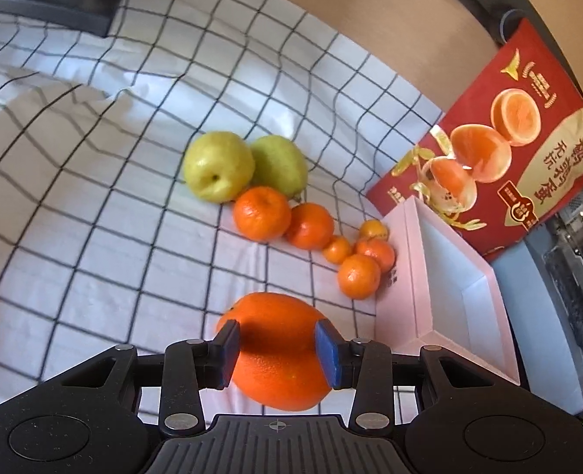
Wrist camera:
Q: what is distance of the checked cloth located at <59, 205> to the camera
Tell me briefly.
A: Depth: 0.193 m.
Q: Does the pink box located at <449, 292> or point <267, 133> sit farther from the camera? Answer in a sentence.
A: The pink box located at <449, 292> sits farther back.
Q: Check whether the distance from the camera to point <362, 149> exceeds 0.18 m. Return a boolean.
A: true
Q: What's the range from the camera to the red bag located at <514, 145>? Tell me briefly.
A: 0.331 m or so.
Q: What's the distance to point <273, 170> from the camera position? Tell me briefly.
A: Close to 0.296 m.
